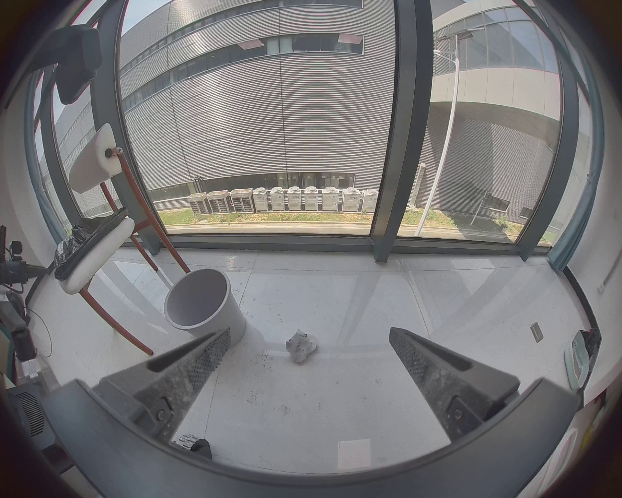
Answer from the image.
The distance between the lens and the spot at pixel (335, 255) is 0.912 m.
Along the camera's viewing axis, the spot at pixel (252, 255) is 0.918 m out.
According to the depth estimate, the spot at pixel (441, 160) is 0.644 m from the camera.
